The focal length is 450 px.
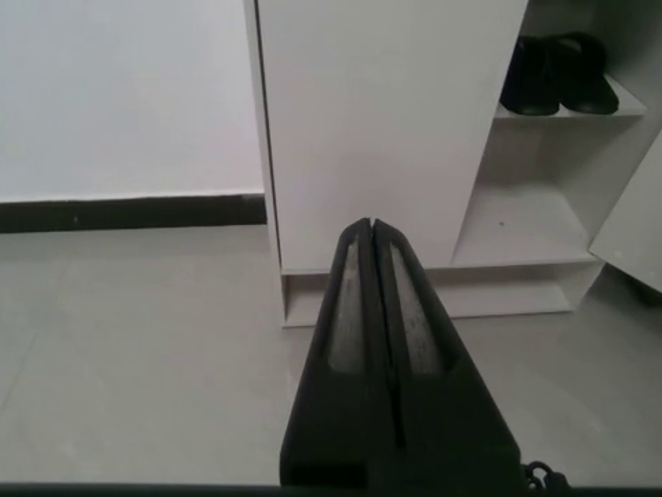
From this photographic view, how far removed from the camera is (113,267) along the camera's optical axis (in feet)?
2.754

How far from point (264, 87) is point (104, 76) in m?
0.400

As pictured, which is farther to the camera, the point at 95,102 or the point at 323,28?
the point at 95,102

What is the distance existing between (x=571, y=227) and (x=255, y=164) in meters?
0.553

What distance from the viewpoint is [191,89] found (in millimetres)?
729

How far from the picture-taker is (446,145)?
51.5 centimetres

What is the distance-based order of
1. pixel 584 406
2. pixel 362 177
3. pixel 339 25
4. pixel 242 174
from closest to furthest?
pixel 339 25 → pixel 362 177 → pixel 584 406 → pixel 242 174

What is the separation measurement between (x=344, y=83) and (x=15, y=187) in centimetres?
70.0

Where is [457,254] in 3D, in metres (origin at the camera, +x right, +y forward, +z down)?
(0.192, 0.688, 0.009)

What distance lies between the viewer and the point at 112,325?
29.77 inches

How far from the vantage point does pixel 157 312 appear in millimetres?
775

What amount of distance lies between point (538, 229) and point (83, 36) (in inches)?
29.74

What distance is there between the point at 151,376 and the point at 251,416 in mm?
172

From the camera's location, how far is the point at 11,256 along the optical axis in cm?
85.4

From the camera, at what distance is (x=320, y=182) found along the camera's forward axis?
53.6cm

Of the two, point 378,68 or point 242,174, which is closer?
point 378,68

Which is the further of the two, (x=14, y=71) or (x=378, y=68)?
(x=14, y=71)

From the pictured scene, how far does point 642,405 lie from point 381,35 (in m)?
0.675

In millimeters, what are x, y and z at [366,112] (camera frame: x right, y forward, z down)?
(37, 477, -143)

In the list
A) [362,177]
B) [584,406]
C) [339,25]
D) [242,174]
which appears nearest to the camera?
[339,25]

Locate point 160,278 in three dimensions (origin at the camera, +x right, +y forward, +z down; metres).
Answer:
(-0.310, 0.824, 0.054)

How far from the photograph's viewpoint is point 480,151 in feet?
1.717

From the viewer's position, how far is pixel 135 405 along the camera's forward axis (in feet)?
2.175
